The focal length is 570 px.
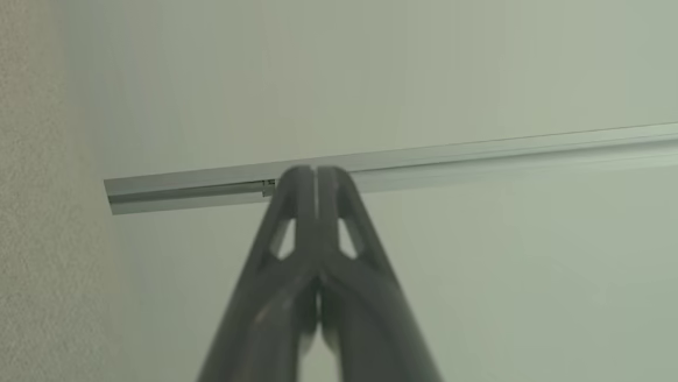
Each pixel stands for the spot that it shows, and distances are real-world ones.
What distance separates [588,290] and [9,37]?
980 millimetres

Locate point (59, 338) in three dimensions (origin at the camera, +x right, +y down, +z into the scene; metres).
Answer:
(-0.167, 0.088, 0.341)

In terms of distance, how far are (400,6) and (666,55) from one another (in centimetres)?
40.3

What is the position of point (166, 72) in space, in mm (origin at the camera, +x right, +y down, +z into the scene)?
(-225, -155, 723)

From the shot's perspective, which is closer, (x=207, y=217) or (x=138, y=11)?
(x=138, y=11)

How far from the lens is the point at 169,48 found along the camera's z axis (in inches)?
27.84

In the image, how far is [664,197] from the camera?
0.939 m

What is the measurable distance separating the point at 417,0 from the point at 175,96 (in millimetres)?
342

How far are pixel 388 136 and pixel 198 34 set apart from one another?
0.980 ft

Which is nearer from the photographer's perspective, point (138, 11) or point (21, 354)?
point (21, 354)

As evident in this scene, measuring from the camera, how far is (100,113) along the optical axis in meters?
0.737

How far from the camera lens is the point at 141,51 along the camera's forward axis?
0.704m

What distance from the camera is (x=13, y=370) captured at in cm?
28.3

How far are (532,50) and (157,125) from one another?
1.720 feet

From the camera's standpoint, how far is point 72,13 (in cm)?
66.8

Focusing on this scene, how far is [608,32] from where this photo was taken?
0.771 metres

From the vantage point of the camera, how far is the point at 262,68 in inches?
29.01

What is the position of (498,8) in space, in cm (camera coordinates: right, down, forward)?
(21.1, -24.2, 73.4)

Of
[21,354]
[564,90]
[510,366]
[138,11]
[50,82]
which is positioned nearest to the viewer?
[21,354]

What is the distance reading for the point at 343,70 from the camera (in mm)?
753

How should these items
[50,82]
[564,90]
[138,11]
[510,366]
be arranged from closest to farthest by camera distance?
[50,82] → [138,11] → [564,90] → [510,366]

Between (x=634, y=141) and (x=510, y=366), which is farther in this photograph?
(x=510, y=366)

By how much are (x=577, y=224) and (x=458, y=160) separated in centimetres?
25.4
